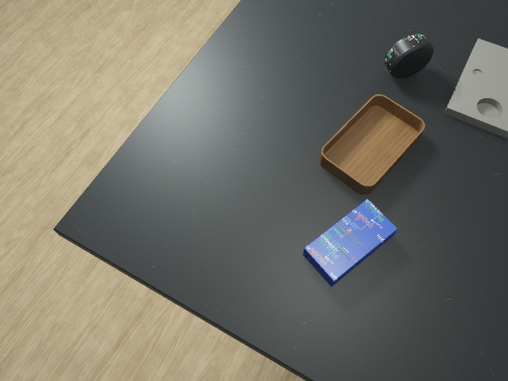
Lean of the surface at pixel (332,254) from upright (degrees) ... 90 degrees
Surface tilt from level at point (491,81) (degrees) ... 0 degrees
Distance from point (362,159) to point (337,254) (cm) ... 19.8 cm
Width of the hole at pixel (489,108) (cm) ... 4.6 cm
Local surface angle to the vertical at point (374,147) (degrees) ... 90 degrees
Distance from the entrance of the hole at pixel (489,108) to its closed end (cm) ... 1.5 cm
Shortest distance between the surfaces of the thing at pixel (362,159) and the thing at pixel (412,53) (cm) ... 5.8 cm
